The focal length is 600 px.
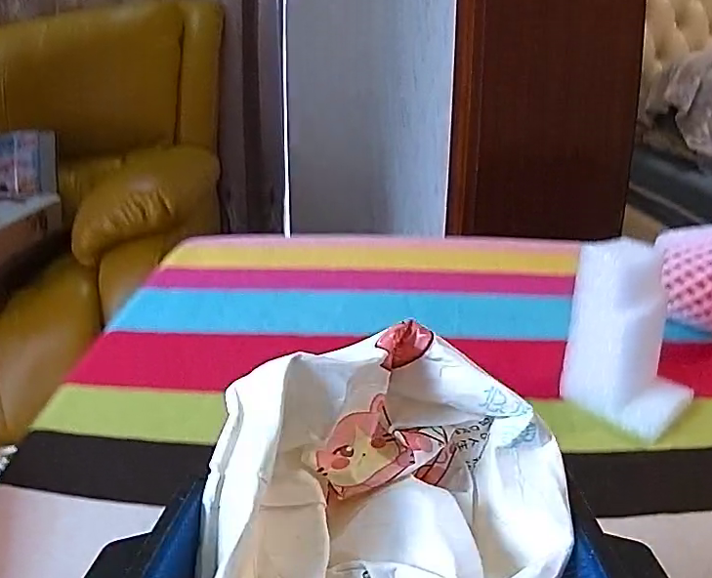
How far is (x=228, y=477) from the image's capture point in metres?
0.09

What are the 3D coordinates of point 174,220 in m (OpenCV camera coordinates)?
(-0.304, -0.118, 0.975)

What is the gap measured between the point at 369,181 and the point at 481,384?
5.092 feet

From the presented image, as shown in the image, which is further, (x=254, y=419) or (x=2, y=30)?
(x=2, y=30)

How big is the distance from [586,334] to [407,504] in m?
0.20

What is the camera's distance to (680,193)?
1.51 meters

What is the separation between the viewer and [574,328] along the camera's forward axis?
279 millimetres

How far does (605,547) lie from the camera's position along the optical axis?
0.09 m

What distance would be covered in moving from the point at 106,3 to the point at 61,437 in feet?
5.59

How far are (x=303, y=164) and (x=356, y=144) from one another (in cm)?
15.8

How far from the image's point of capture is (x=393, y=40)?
127.8 centimetres

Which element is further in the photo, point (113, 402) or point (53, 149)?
point (53, 149)

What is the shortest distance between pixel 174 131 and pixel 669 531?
1446 mm

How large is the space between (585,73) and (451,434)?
2.599 ft

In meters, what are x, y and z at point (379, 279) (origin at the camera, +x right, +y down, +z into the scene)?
(0.017, -0.007, 0.446)

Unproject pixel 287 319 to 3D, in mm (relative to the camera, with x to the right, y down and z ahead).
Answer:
(-44, 20, 389)

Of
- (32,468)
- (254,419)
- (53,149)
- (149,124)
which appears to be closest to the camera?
(254,419)

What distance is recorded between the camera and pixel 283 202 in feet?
5.94

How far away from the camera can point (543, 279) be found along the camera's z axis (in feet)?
1.45

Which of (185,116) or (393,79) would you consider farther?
(185,116)

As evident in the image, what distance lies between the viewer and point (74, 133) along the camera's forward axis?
1383 millimetres

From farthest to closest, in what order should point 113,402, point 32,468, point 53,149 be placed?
1. point 53,149
2. point 113,402
3. point 32,468

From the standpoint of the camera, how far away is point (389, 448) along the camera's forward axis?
107mm
